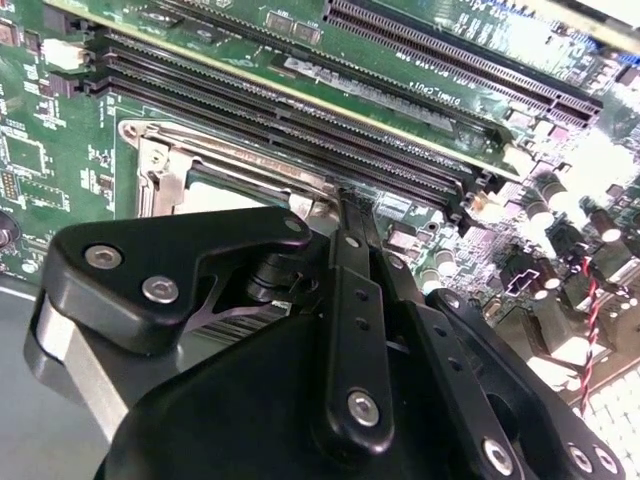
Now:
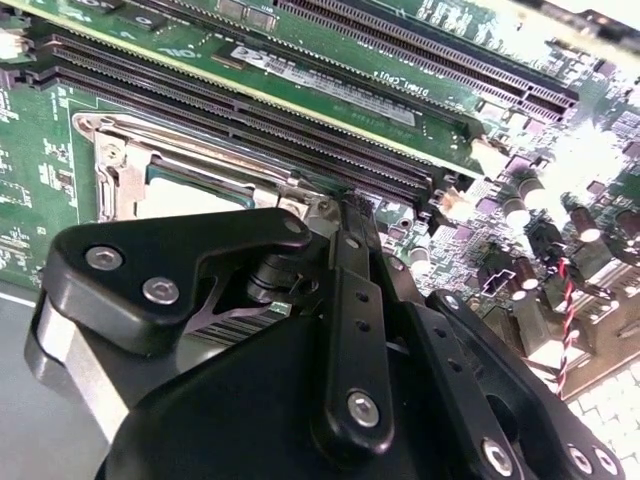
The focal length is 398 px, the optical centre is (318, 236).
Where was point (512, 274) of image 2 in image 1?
[536, 274]
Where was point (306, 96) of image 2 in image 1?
[354, 103]
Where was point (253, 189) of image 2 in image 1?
[289, 194]
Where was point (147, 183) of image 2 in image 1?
[187, 187]
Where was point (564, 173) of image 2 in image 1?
[585, 177]
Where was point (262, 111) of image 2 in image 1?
[303, 119]
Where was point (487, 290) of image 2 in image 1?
[511, 290]
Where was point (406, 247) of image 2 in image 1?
[432, 249]
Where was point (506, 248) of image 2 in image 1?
[528, 249]
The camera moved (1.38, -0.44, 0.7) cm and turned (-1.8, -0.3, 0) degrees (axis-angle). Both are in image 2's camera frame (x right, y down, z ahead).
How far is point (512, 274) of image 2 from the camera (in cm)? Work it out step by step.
Match in image 1: (536, 274)
Lens distortion: small
Without the rotation = (536, 274) rotated by (1.8, 0.3, 0) degrees = (538, 262)
Parallax in x = 538 - 512 = 26 px
Pixels from centre = 538 - 318 = 220 px
Depth = (focal length * move right - pixels from centre * move ahead) / parallax = (398 * 1.38 - 220 * 0.7) / 26 = (549.24 - 154) / 26 = 395.24 / 26 = 15.2 cm
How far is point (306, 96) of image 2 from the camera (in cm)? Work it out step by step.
Match in image 1: (354, 103)
Lens distortion: small
Without the rotation = (354, 103) rotated by (1.8, 0.3, 0) degrees = (357, 89)
Parallax in x = 357 - 306 = 51 px
Pixels from centre = 357 - 318 = 39 px
Depth = (focal length * move right - pixels from centre * move ahead) / parallax = (398 * 1.38 - 39 * 0.7) / 51 = (549.24 - 27.3) / 51 = 521.94 / 51 = 10.2 cm
